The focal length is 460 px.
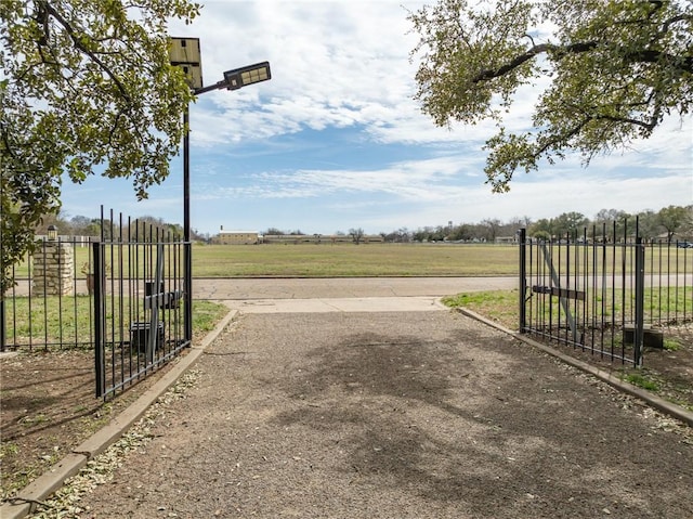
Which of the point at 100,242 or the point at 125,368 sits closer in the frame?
the point at 100,242

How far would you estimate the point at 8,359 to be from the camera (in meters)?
6.67

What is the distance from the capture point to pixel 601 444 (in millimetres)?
3928

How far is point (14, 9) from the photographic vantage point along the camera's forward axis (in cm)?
413

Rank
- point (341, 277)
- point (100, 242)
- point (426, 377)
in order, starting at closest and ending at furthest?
point (100, 242) → point (426, 377) → point (341, 277)

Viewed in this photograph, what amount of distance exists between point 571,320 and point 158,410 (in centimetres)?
635

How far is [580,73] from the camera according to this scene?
762 centimetres

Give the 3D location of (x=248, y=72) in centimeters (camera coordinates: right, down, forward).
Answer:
(-154, -295, 727)

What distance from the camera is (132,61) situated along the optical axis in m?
5.48

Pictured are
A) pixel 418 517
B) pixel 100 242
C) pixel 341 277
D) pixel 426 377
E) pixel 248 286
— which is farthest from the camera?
pixel 341 277

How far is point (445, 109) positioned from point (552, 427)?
758 cm

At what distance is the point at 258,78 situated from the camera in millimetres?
7410

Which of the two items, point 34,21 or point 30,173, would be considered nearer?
point 30,173

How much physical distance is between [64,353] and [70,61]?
165 inches

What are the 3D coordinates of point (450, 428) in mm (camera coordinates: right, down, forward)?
(963, 1558, 4254)

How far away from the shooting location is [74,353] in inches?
274

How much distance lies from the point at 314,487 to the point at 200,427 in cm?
158

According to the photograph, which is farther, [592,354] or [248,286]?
[248,286]

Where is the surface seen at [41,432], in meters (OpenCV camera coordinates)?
(-2.67, 1.52, 4.04)

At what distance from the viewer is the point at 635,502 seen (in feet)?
9.97

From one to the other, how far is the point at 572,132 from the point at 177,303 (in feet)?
27.6

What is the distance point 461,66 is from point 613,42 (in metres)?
2.97

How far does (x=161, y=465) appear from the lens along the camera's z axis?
3.56 m
